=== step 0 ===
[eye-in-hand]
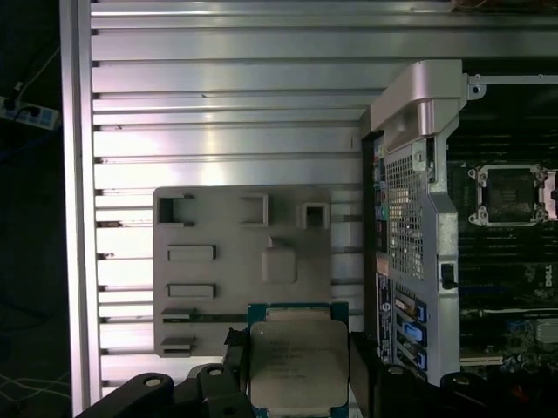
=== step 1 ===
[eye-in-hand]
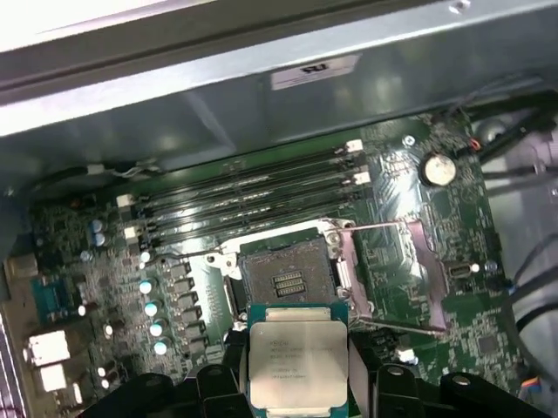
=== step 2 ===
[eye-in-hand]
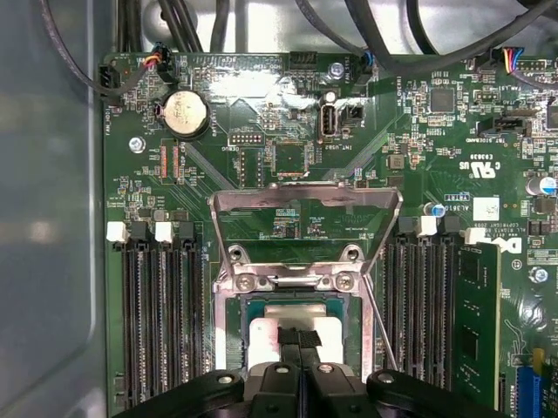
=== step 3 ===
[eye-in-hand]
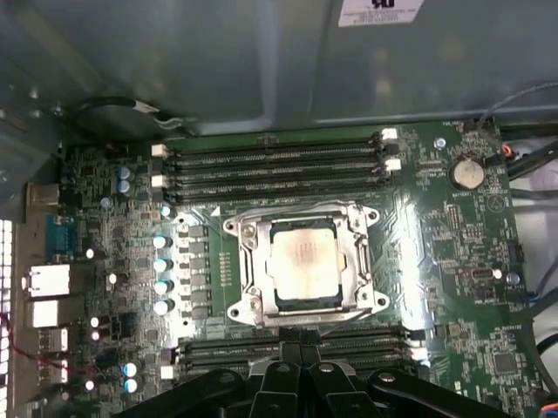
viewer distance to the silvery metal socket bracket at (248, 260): 22.3 cm
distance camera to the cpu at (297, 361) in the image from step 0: 14.4 cm
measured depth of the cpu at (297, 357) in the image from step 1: 14.5 cm
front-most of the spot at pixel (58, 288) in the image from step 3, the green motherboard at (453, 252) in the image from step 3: the spot at pixel (58, 288) in the image from step 3
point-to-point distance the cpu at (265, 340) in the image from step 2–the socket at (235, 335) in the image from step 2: 1.6 cm
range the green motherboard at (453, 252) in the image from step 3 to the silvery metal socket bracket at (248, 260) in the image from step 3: 13.7 cm
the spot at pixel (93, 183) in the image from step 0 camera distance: 42.5 cm
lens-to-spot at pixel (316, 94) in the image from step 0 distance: 43.0 cm
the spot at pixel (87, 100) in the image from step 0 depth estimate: 42.1 cm
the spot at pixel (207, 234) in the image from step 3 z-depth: 22.9 cm
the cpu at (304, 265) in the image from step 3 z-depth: 21.9 cm
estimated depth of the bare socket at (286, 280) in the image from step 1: 23.0 cm
